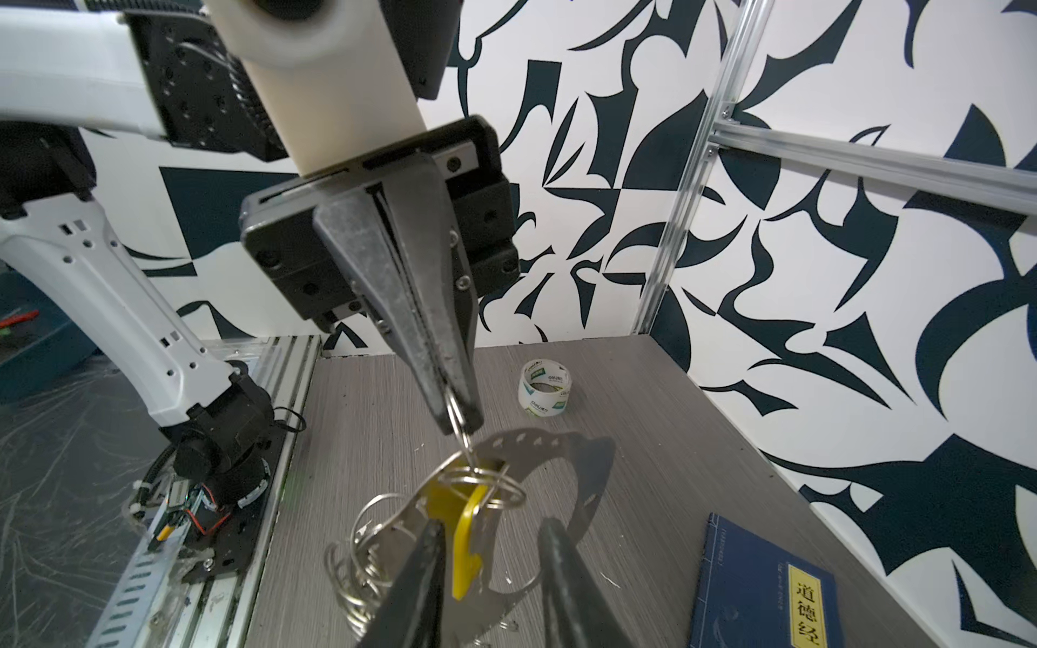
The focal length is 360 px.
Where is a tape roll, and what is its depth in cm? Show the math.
Pixel: (552, 383)
Edges: (539, 415), (549, 359)
Span in the image = sqrt((549 - 539)^2 + (415 - 359)^2) = 57 px
True span ≈ 10.0 cm
Distance from the camera = focal length * true span / span in the image = 360 * 10.0 / 57 = 63.2 cm
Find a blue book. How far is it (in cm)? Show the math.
Pixel: (765, 599)
Edges: (699, 580), (834, 580)
Span in the image = 834 - 699 = 135 px
True span ≈ 16.0 cm
Distance from the camera = focal length * true span / span in the image = 360 * 16.0 / 135 = 42.7 cm
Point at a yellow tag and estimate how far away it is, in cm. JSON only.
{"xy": [805, 586], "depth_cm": 41.2}
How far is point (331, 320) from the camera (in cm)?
16.8
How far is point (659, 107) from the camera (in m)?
0.65
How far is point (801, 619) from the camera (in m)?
0.39
